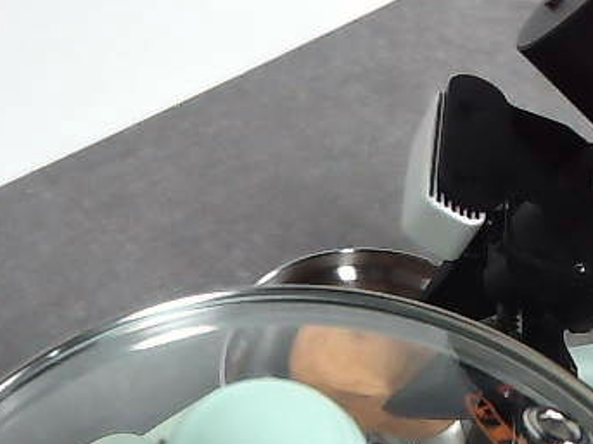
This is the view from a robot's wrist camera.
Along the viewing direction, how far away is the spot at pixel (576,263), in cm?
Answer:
29.4 cm
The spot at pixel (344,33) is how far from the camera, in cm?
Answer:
88.6 cm
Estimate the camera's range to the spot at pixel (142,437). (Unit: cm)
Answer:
16.4 cm
